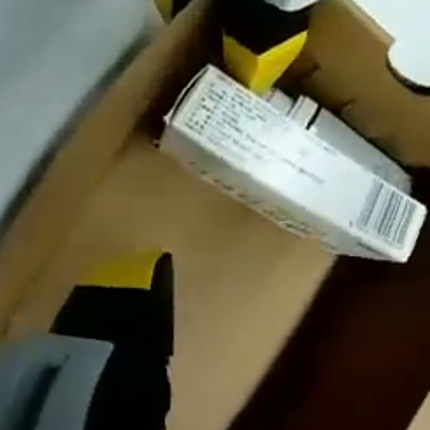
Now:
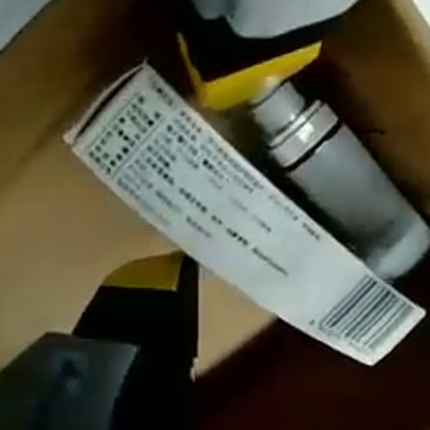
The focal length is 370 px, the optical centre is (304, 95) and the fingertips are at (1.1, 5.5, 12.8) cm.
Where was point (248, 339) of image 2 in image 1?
[310, 303]
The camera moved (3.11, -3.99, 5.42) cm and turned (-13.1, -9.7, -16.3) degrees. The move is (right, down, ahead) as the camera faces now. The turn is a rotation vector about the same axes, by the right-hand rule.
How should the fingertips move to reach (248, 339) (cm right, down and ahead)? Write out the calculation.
In image 1: (310, 303)
Lens distortion: too large to triangulate
Depth by eye: about 15.4 cm
Right of the camera: about -2.8 cm
Down from the camera: about 12.2 cm
Offset = (right, down, depth) - fingertips = (-2.8, 12.2, 15.4) - (1.1, 5.5, 12.8) = (-3.9, 6.7, 2.6) cm
Between the fingers? no
